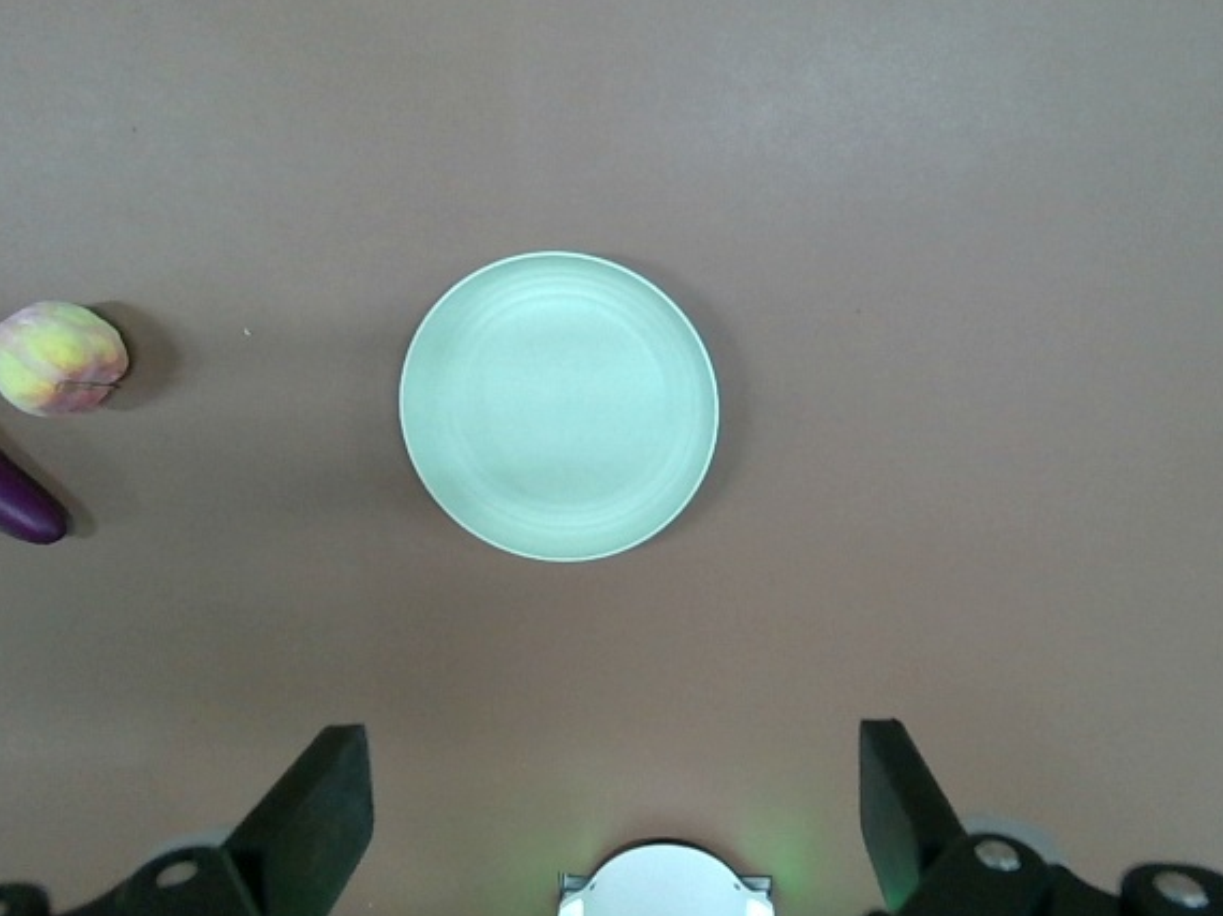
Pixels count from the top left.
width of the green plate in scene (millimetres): 222
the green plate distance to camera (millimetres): 599
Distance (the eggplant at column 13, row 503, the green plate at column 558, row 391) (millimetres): 413
